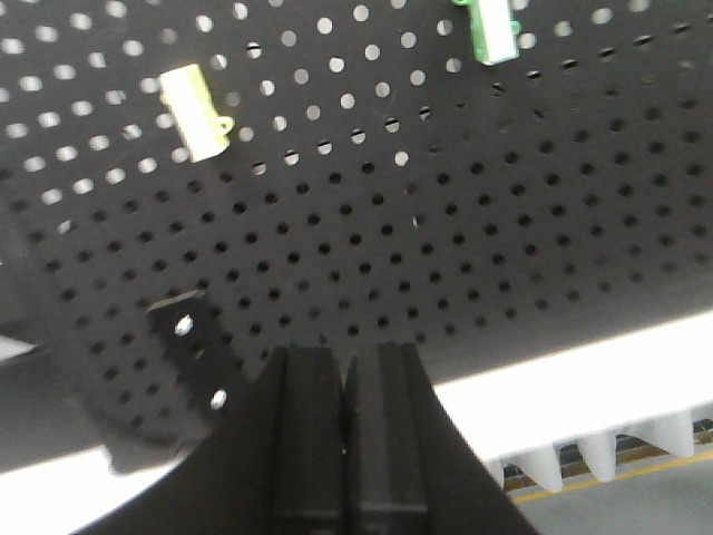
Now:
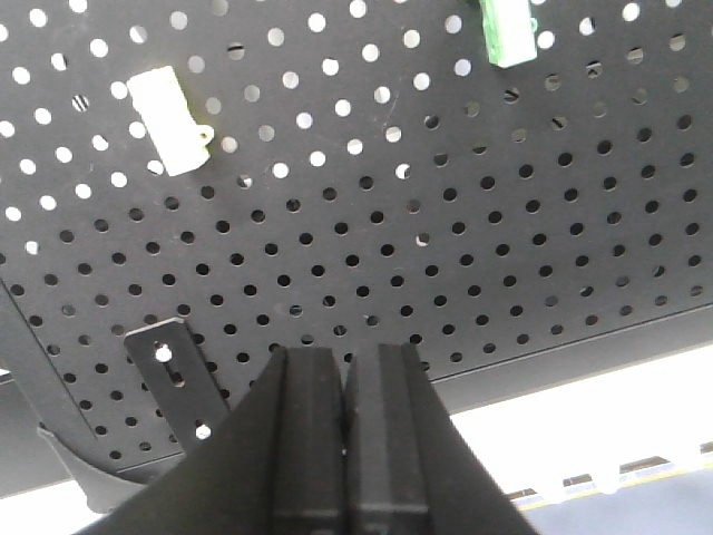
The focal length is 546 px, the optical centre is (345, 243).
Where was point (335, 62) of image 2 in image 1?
[341, 61]
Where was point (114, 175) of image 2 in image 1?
[143, 161]
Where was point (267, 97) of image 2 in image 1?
[281, 91]
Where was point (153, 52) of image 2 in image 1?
[181, 52]
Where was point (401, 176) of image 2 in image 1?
[399, 163]
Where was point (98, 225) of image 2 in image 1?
[128, 207]
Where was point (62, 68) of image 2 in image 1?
[102, 65]
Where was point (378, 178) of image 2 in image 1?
[378, 165]
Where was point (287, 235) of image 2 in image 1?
[297, 216]
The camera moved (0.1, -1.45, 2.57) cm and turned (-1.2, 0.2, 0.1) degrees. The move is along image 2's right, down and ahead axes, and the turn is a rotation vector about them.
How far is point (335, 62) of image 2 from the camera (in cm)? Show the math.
In image 1: (341, 61)
Lens distortion: small
Corrected for the turn = (341, 61) rotated by (1.2, -0.2, -0.1) degrees = (339, 48)
Shift in y = 48 - 62 = -14 px
Pixels from centre = 48 - 243 = -195 px
Depth = (focal length * move down - pixels from centre * move ahead) / shift = (546 * (-1.45) - (-195) * 2.57) / (-14) = (-791.7 - (-501.15)) / (-14) = -290.55 / (-14) = 20.8 cm
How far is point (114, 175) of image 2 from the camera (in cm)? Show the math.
In image 1: (143, 161)
Lens distortion: small
Corrected for the turn = (143, 161) rotated by (1.2, -0.2, -0.1) degrees = (140, 150)
Shift in x = 140 - 114 = 26 px
Pixels from centre = 140 - 345 = -205 px
Depth = (focal length * move right - pixels from centre * move ahead) / shift = (546 * 0.1 - (-205) * 2.57) / 26 = (54.6 - (-526.85)) / 26 = 581.45 / 26 = 22.4 cm
